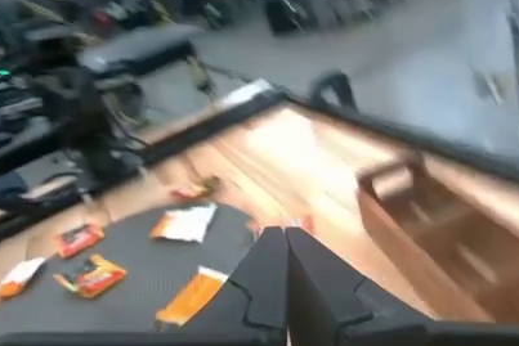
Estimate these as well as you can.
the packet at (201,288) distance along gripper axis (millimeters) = 263
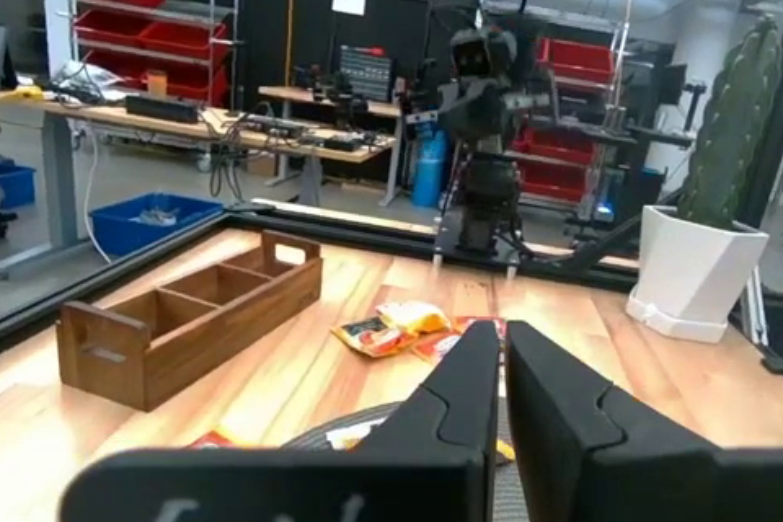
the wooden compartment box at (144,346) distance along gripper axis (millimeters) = 217
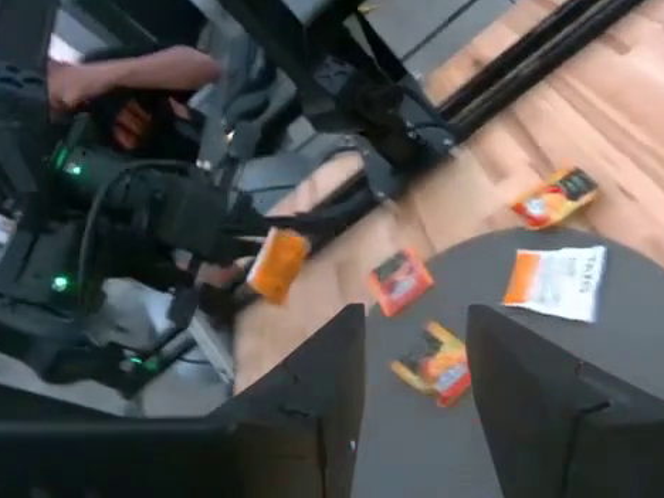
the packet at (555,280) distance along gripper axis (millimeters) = 266
